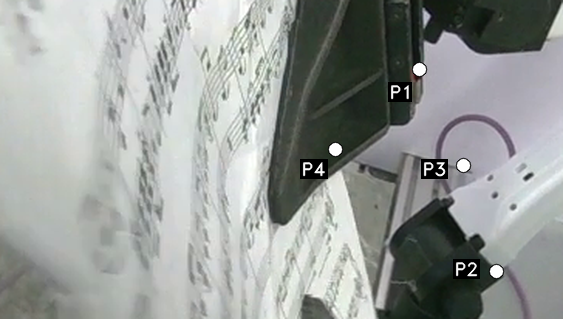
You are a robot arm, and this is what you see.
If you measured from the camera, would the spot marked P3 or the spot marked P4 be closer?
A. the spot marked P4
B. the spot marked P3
A. the spot marked P4
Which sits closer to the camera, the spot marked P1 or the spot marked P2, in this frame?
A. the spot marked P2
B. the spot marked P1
B. the spot marked P1
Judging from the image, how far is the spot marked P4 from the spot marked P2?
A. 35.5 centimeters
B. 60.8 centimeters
A. 35.5 centimeters
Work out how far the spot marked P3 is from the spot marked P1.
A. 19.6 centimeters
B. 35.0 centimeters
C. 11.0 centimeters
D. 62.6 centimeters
D. 62.6 centimeters
